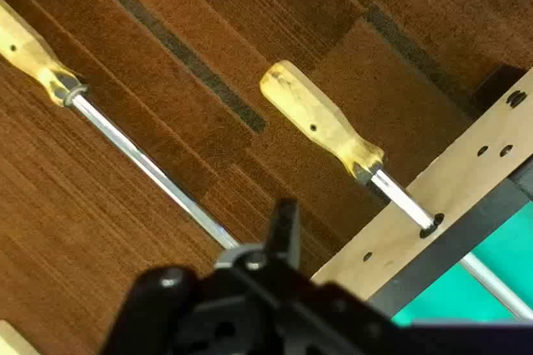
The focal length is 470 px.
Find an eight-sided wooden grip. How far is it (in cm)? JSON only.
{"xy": [4, 345], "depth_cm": 164.6}
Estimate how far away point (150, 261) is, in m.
1.526
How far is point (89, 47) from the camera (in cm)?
144.3
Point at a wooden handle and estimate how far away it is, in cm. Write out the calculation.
Pixel: (290, 90)
Opposite edges: (269, 70), (374, 173)
Span in the image = sqrt((374 - 269)**2 + (173 - 70)**2) = 147 px
Real span ~ 12.4 cm
Depth = focal length * real span / span in the image = 470 * 12.4 / 147 = 39.6 cm
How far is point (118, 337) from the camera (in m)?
0.090
